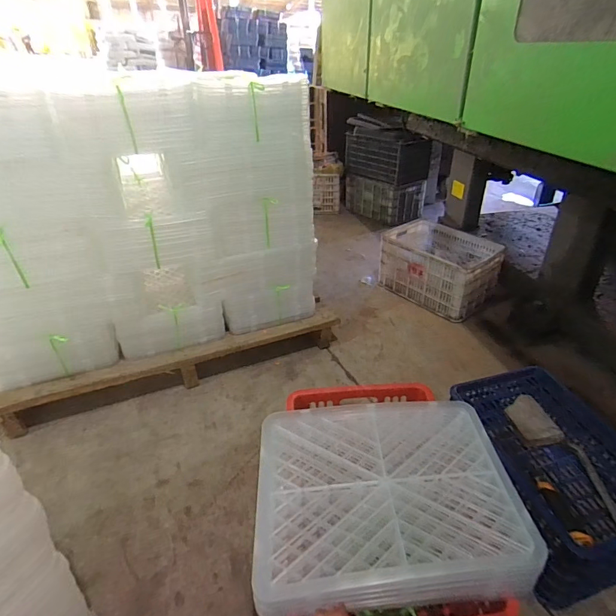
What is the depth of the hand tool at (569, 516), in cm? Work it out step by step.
Opposite edges: (539, 477), (588, 547)
True size across the view ≈ 18.2 cm
Size in the image = √((588 − 539)² + (547 − 477)²) = 85 px
Focal length ≈ 400 px
Depth = focal length × true size / size in the image = 400 × 18.2 / 85 = 85.6 cm
